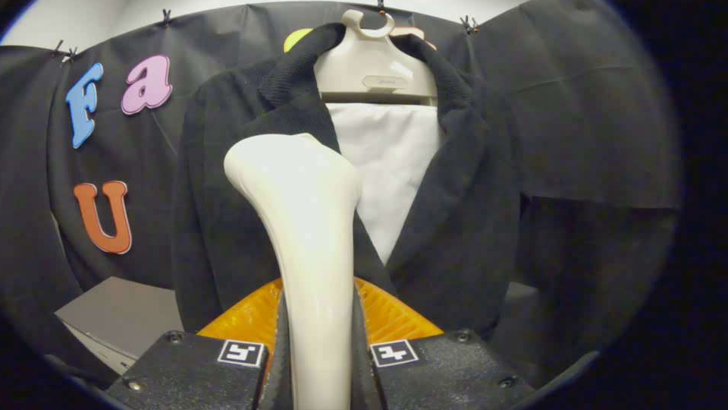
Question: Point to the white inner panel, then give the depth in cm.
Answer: x=389, y=163, 21.9cm

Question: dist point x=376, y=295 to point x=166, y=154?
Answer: They're about 69.7cm apart.

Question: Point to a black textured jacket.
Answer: x=226, y=209

